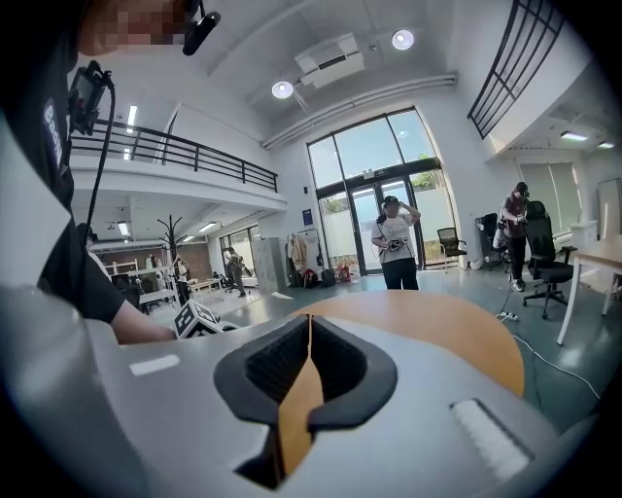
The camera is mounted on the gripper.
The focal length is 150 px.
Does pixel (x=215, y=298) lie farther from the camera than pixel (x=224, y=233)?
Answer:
no
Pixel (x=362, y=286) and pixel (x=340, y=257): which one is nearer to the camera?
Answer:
pixel (x=362, y=286)
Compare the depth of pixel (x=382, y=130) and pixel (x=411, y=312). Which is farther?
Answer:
pixel (x=382, y=130)
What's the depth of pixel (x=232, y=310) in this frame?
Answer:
2.90 meters
